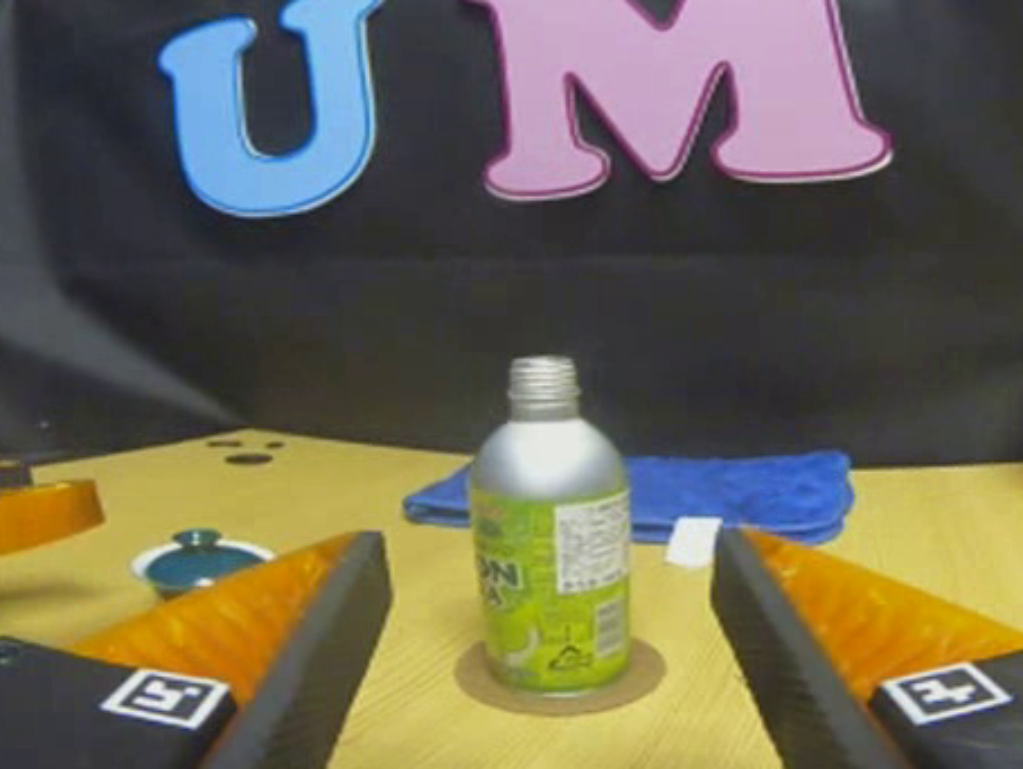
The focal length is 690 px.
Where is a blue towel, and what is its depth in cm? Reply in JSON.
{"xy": [787, 495], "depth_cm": 49.4}
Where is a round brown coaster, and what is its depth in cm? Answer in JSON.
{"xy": [478, 682], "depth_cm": 28.6}
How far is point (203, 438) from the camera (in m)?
0.845
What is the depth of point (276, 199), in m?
0.691
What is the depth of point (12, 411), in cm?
69.3
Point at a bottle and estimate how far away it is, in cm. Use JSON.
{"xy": [548, 490], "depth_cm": 25.4}
